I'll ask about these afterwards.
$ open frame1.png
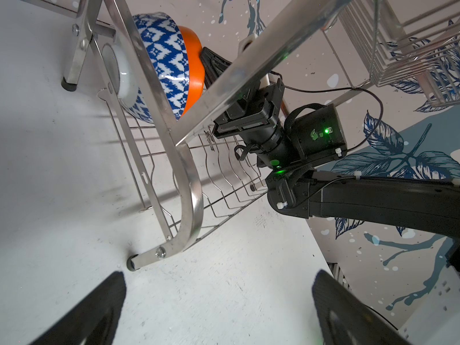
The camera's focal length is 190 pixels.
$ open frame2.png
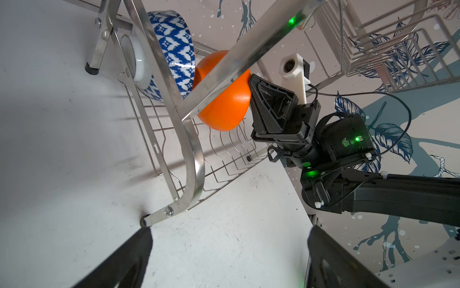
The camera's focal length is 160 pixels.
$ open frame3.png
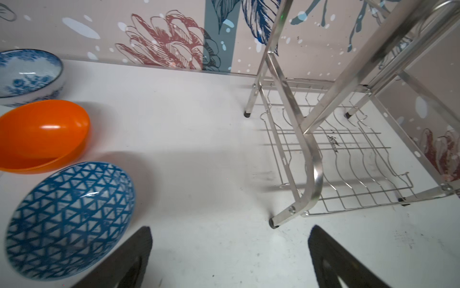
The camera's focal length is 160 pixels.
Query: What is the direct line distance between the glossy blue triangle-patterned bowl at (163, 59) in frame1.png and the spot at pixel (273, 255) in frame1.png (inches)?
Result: 15.8
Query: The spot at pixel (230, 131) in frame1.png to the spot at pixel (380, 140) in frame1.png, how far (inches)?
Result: 19.4
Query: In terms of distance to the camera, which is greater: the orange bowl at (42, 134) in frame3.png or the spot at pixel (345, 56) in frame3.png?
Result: spot at pixel (345, 56) in frame3.png
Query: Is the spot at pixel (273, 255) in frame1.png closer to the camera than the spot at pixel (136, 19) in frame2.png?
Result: no
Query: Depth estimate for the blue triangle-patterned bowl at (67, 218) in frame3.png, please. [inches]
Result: 8.3
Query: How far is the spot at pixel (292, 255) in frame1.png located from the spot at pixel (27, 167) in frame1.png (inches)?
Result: 20.2
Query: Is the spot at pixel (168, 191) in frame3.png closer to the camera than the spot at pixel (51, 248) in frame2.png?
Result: no
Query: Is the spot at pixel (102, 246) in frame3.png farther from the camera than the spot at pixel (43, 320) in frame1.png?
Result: yes
